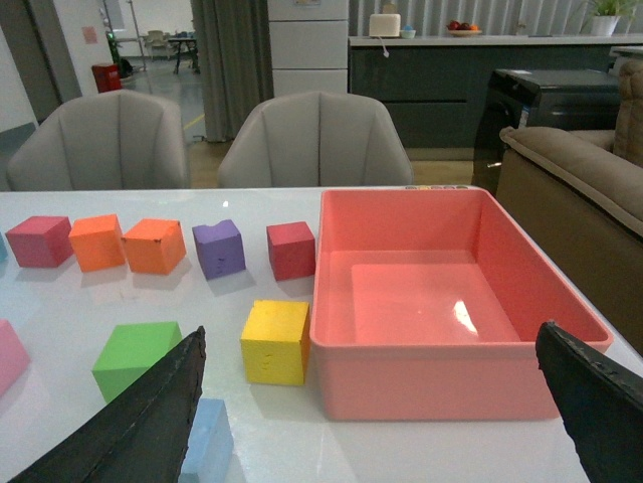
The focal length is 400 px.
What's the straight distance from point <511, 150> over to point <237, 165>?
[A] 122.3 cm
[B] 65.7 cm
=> [A]
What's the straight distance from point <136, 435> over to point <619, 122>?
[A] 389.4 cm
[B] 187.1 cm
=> [B]
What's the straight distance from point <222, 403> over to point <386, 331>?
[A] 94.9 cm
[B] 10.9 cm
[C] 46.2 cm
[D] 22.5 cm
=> [D]
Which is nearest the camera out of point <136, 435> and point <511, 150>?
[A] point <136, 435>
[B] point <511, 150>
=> [A]
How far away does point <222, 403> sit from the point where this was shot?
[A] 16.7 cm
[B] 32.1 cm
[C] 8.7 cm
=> [B]
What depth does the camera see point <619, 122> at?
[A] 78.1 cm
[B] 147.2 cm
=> [B]
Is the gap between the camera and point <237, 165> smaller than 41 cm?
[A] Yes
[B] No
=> [B]
